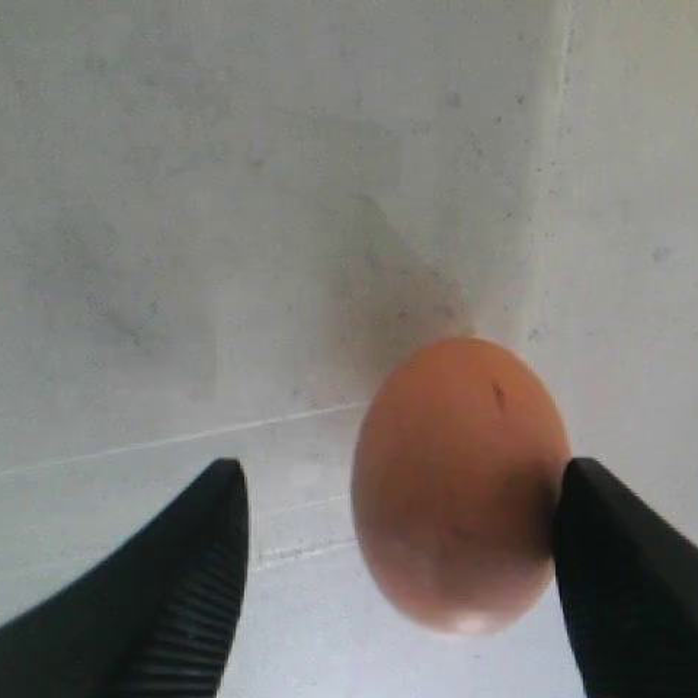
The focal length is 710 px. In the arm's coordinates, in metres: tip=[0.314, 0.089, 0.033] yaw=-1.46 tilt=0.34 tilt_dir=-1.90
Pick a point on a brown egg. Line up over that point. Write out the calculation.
Brown egg: at (463, 444)
Spot straight below the gripper: (404, 508)
Gap right in the picture ~ 0.010 m
Gap up in the picture ~ 0.012 m
Picture right, in the arm's axes = (cos(yaw), sin(yaw)) = (cos(-1.46), sin(-1.46)) = (0.111, -0.994)
Picture up, in the arm's axes = (-sin(yaw), cos(yaw)) = (0.994, 0.111)
Move = gap right * picture right + gap up * picture up = 0.010 * (0.111, -0.994) + 0.012 * (0.994, 0.111) = (0.013, -0.009) m
New position = tip + move = (0.314, 0.089) + (0.013, -0.009) = (0.327, 0.080) m
Distance to move = sqrt(0.013**2 + (-0.009)**2) = 0.016 m
Lined up already (within 0.02 m)? 0.016 < 0.02, so yes
